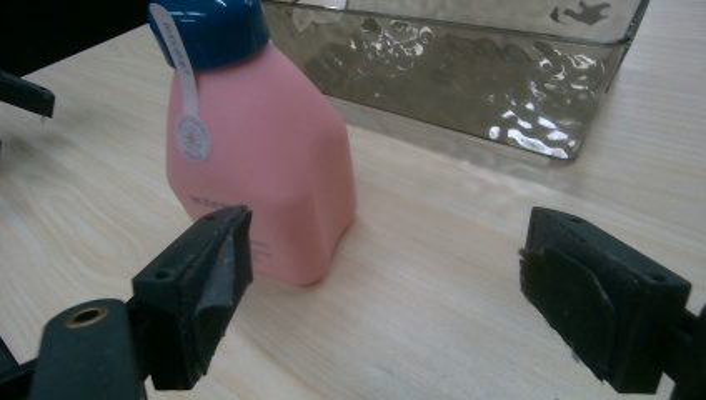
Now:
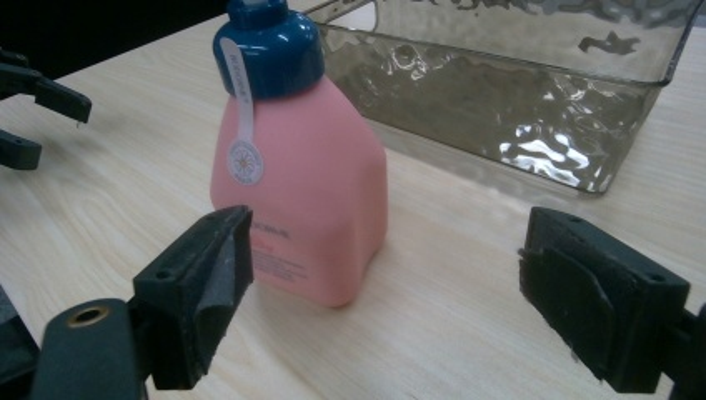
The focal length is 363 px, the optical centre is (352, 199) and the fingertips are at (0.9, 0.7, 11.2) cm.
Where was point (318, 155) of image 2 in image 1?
[268, 127]
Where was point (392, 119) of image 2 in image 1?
[364, 98]
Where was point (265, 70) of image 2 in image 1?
[204, 38]
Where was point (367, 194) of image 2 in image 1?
[326, 167]
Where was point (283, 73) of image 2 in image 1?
[223, 41]
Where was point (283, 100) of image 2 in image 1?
[227, 70]
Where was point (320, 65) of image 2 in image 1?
[264, 32]
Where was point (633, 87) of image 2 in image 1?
[597, 48]
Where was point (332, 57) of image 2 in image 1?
[299, 38]
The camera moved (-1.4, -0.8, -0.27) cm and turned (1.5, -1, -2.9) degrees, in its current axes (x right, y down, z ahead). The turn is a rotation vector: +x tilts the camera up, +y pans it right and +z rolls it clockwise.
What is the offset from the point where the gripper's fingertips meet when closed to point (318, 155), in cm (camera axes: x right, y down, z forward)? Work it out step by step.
Match in image 1: (268, 127)
Lens distortion: small
Without the rotation = (268, 127) rotated by (-1.5, 1, 2.9) degrees = (279, 133)
Parallax in x = 279 - 318 = -39 px
Pixels from centre = 279 - 352 = -73 px
Depth = (focal length * move right - pixels from centre * move ahead) / parallax = (363 * (-1.4) - (-73) * (-0.27)) / (-39) = (-508.2 - 19.71) / (-39) = -527.91 / (-39) = 13.5 cm
Right of the camera = (x - centre x) * depth / focal length = (318 - 352) * 13.5 / 363 = -1.3 cm
Down from the camera = (y - centre y) * depth / focal length = (155 - 199) * 13.5 / 363 = -1.6 cm
From the fingertips = (right, down, depth) - fingertips = (-1.3, -1.6, 13.5) - (0.9, 0.7, 11.2) = (-2.2, -2.3, 2.3) cm
Between the fingers? no
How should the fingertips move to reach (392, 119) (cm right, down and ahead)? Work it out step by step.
Match in image 1: (364, 98)
Lens distortion: small
Without the rotation = (364, 98) rotated by (-1.5, 1, 2.9) degrees = (375, 109)
Parallax in x = 375 - 392 = -17 px
Pixels from centre = 375 - 352 = 23 px
Depth = (focal length * move right - pixels from centre * move ahead) / parallax = (363 * (-1.4) - 23 * (-0.27)) / (-17) = (-508.2 - (-6.21)) / (-17) = -501.99 / (-17) = 29.5 cm
Right of the camera = (x - centre x) * depth / focal length = (392 - 352) * 29.5 / 363 = 3.3 cm
Down from the camera = (y - centre y) * depth / focal length = (119 - 199) * 29.5 / 363 = -6.5 cm
From the fingertips = (right, down, depth) - fingertips = (3.3, -6.5, 29.5) - (0.9, 0.7, 11.2) = (2.4, -7.2, 18.3) cm
Between the fingers? no
